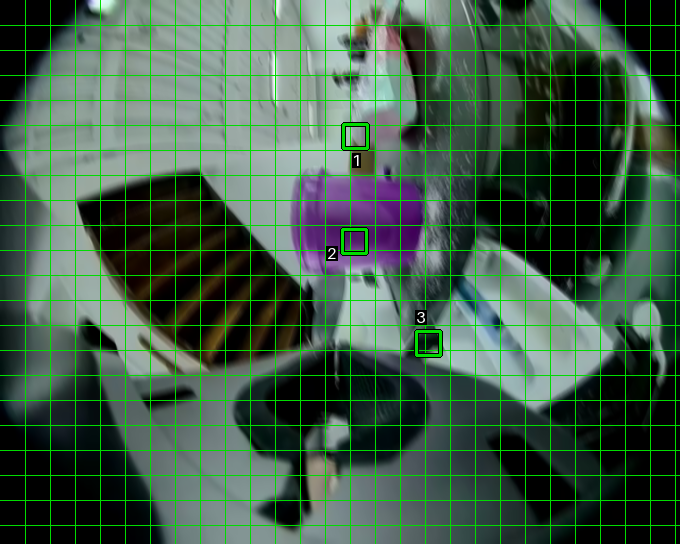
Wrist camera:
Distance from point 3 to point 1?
about 39.8 cm
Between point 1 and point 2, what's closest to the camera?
point 2
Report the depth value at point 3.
about 22.7 cm
